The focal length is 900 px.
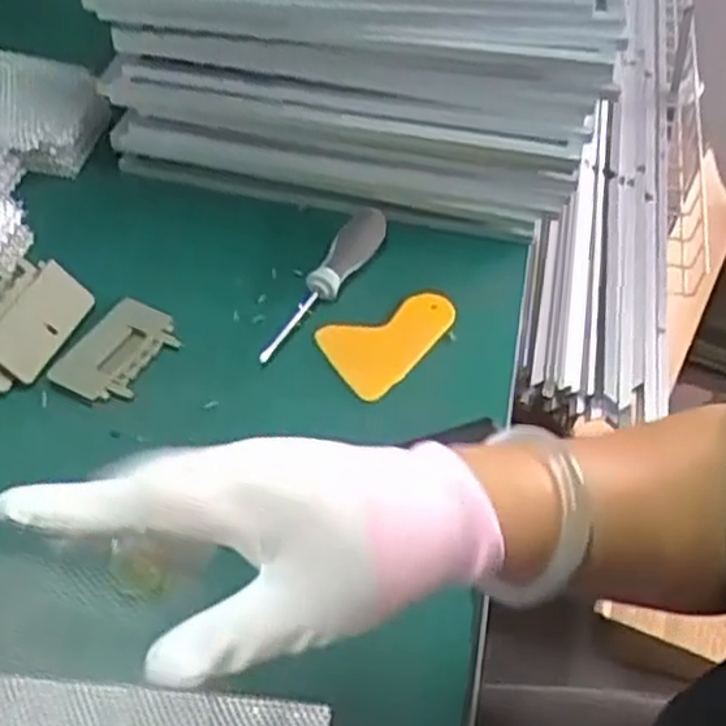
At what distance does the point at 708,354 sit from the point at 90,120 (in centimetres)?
92.5

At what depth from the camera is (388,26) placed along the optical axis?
587 mm

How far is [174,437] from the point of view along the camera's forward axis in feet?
1.875

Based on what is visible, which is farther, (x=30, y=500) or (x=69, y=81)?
(x=69, y=81)

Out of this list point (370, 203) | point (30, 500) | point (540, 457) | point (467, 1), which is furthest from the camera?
point (370, 203)

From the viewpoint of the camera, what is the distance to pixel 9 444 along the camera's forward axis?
569mm

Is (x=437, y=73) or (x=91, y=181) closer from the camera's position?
(x=437, y=73)

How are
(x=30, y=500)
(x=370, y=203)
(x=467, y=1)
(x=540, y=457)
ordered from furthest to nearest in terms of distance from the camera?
(x=370, y=203) > (x=467, y=1) > (x=540, y=457) > (x=30, y=500)

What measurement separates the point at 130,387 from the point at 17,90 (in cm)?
29.2

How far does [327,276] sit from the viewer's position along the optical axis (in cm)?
64.2

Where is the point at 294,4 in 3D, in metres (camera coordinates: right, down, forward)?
(-0.043, -0.228, 0.587)

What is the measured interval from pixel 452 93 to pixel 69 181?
32.2cm

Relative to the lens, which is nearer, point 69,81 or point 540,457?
point 540,457

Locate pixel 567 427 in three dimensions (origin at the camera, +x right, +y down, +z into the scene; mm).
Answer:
(190, 60, 830)

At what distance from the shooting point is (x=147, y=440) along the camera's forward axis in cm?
57.2

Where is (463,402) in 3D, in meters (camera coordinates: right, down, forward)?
(0.074, 0.029, 0.661)

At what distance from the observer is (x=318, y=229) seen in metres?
0.731

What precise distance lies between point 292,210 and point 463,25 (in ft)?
0.676

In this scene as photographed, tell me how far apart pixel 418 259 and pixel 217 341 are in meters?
0.175

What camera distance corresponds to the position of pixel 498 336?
703 mm

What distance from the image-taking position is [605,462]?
0.397 m

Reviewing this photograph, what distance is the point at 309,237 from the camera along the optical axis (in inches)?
29.15

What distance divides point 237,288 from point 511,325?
0.706 feet
